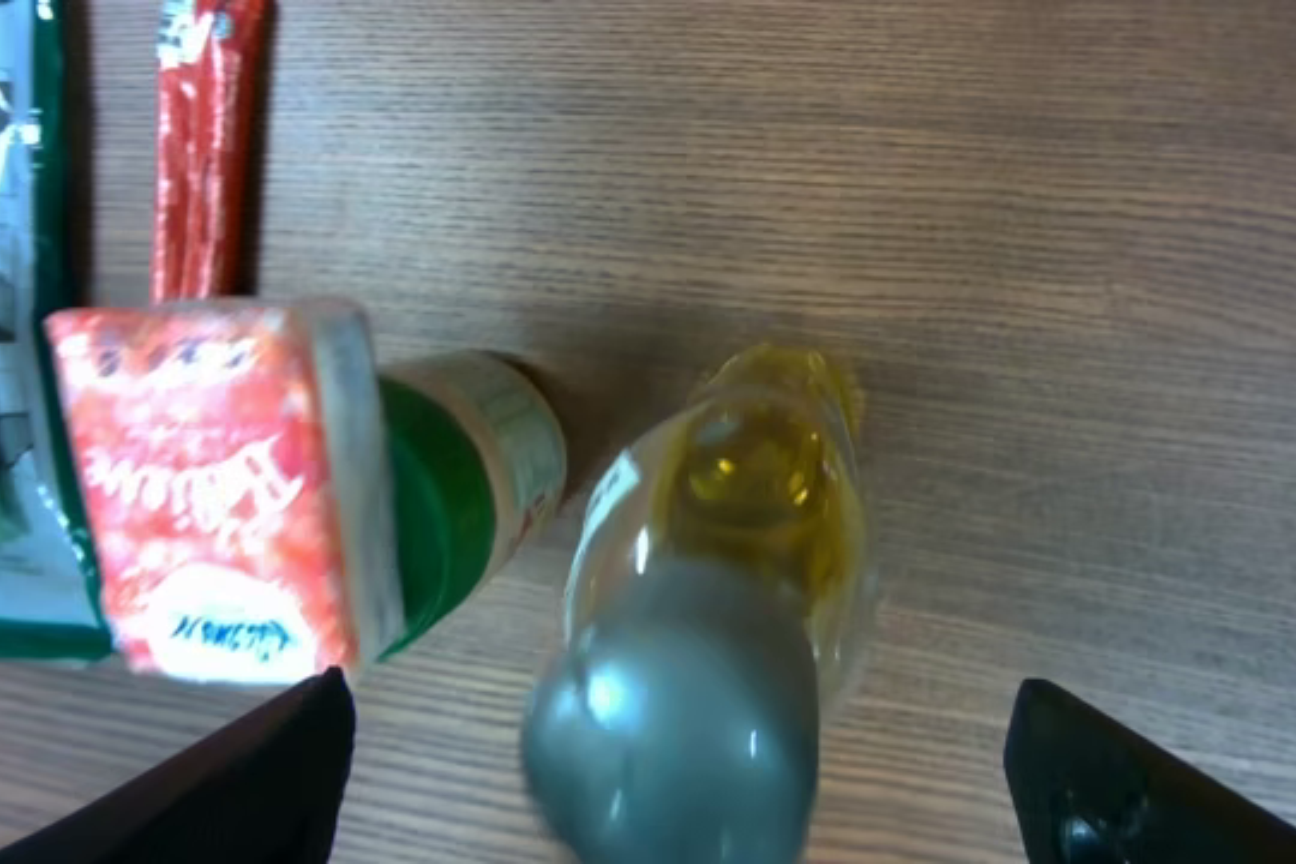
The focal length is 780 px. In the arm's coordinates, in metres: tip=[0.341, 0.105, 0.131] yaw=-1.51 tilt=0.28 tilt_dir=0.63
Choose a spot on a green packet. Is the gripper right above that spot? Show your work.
Green packet: pixel (6, 591)
Going straight down, the gripper lands at: (677, 715)
Gap right in the picture ≈ -0.275 m
Gap up in the picture ≈ -0.063 m, after correcting for the viewing angle (in raw pixels, the point is above the landing spot)
Picture right, in the arm's axes = (cos(yaw), sin(yaw)) = (cos(-1.51), sin(-1.51)) = (0.061, -0.998)
Picture up, in the arm's axes = (-sin(yaw), cos(yaw)) = (0.998, 0.061)
Move = gap right × picture right + gap up × picture up = -0.275 × (0.061, -0.998) + (-0.063) × (0.998, 0.061) = (-0.080, 0.271) m
Target = tip + move = (0.341, 0.105) + (-0.080, 0.271) = (0.261, 0.376) m
Length of the move = √((-0.080)² + 0.271²) = 0.283 m
Lined up (within 0.02 m)? 0.283 ≥ 0.02, so no
